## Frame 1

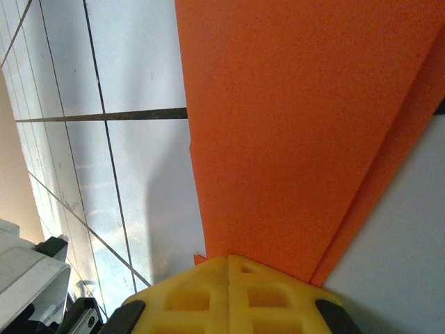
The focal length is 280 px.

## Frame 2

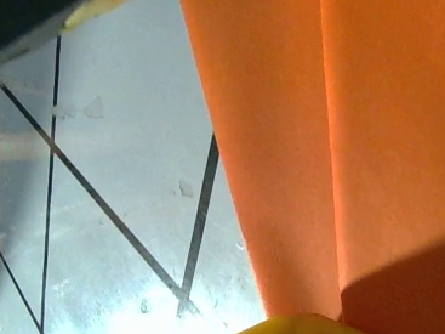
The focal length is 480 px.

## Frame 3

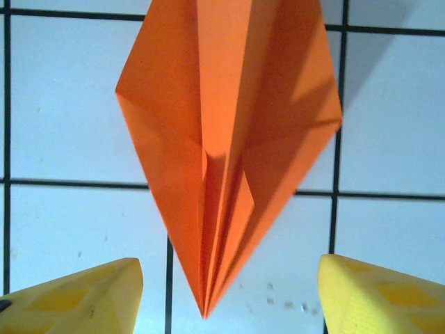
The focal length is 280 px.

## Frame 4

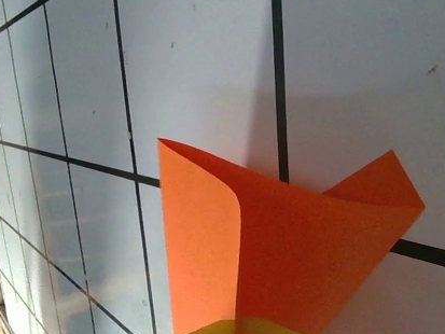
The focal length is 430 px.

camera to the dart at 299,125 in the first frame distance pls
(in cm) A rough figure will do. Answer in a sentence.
The dart at 299,125 in the first frame sits about 6 centimetres away.

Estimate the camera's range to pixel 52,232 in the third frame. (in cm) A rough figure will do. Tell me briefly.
17 centimetres or so.

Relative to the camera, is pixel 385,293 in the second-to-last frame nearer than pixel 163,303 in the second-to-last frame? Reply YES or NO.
YES.

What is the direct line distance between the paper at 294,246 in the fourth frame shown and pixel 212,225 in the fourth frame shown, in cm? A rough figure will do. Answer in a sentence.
The distance is about 3 centimetres.

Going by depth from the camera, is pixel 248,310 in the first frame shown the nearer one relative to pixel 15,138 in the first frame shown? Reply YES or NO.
YES.

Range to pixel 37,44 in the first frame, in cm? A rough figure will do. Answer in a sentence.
I'd estimate 25 centimetres.

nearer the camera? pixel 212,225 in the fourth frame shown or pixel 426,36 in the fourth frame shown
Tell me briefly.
Going with pixel 426,36 in the fourth frame shown.

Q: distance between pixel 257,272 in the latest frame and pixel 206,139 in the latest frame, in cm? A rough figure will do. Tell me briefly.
Straight line: 7 centimetres.

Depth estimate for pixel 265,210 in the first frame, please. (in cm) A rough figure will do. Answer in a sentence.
It's roughly 8 centimetres from the lens.

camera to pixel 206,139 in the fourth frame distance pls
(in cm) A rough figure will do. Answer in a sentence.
It's 16 centimetres away.

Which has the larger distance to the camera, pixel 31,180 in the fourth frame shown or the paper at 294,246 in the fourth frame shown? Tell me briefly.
Farther: pixel 31,180 in the fourth frame shown

